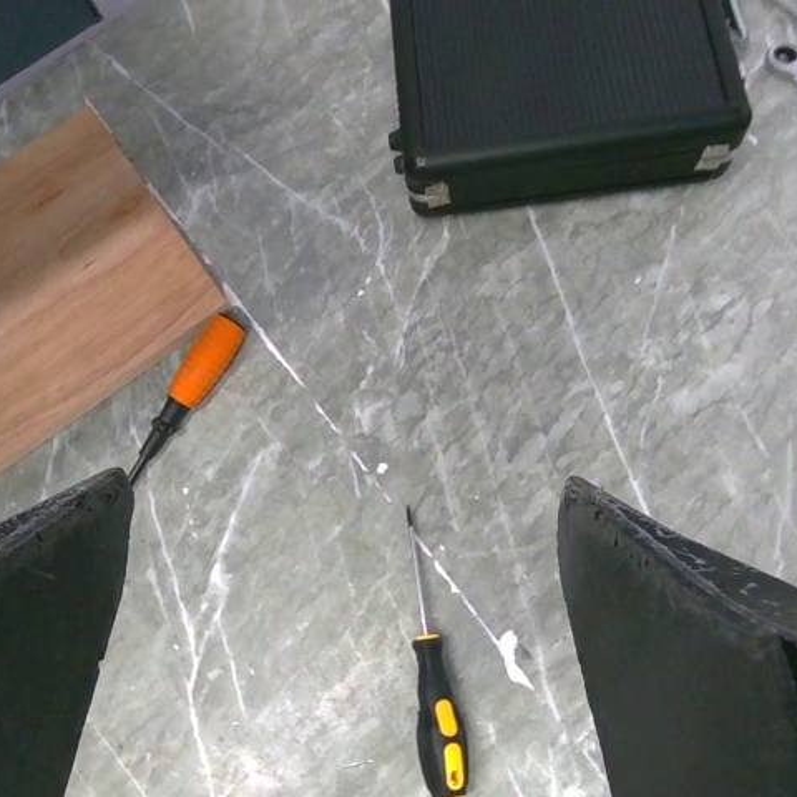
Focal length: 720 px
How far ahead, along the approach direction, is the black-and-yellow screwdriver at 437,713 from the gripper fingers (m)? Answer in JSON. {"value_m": 0.031}
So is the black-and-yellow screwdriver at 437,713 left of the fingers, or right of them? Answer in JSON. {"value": "right"}
